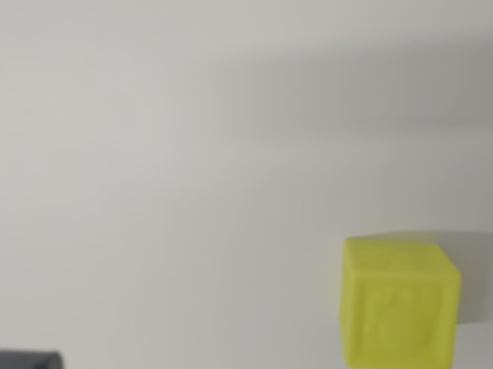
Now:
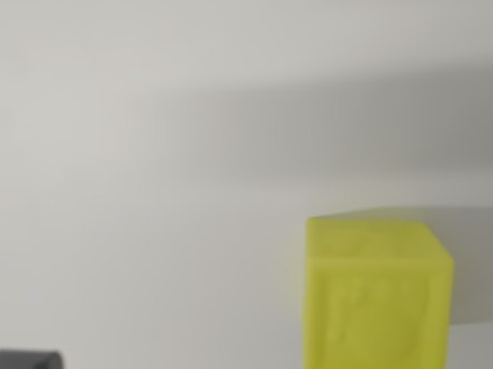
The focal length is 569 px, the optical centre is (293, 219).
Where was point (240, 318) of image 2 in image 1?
[290, 316]
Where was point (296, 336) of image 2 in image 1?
[334, 331]
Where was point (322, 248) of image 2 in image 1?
[360, 263]
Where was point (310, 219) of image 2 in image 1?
[347, 239]
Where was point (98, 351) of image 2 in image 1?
[177, 340]
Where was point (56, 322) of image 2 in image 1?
[145, 317]
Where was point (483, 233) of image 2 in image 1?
[484, 252]
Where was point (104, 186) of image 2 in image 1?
[188, 211]
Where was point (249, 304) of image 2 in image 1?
[297, 305]
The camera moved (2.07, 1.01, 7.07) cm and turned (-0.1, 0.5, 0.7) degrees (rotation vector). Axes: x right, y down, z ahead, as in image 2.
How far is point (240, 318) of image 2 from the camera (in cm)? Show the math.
Match in image 1: (290, 316)
Lens distortion: small
Without the rotation = (290, 316) rotated by (0.1, -0.5, -0.7) degrees = (286, 315)
Parallax in x = 286 - 240 = 46 px
Pixels from centre = 286 - 293 = -7 px
Depth = (focal length * move right - pixels from centre * move ahead) / parallax = (569 * 2.07 - (-7) * 7.07) / 46 = (1177.83 - (-49.49)) / 46 = 1227.32 / 46 = 26.7 cm
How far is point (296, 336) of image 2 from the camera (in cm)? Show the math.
Match in image 1: (334, 331)
Lens distortion: small
Without the rotation = (334, 331) rotated by (0.1, -0.5, -0.7) degrees = (330, 329)
Parallax in x = 330 - 296 = 34 px
Pixels from centre = 330 - 293 = 37 px
Depth = (focal length * move right - pixels from centre * move ahead) / parallax = (569 * 2.07 - 37 * 7.07) / 34 = (1177.83 - 261.59) / 34 = 916.24 / 34 = 26.9 cm
